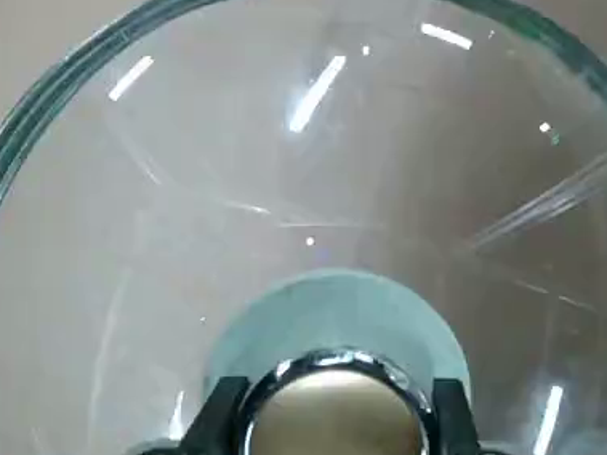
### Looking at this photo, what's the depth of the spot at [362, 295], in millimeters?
Roughly 142 millimeters.

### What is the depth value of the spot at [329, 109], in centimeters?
Maybe 21.9 centimeters.

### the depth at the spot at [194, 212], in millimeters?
I'd say 221 millimeters.

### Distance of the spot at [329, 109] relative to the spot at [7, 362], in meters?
About 0.128 meters.

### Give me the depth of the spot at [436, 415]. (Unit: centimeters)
12.8 centimeters from the camera.

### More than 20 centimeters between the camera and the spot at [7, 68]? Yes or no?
Yes.

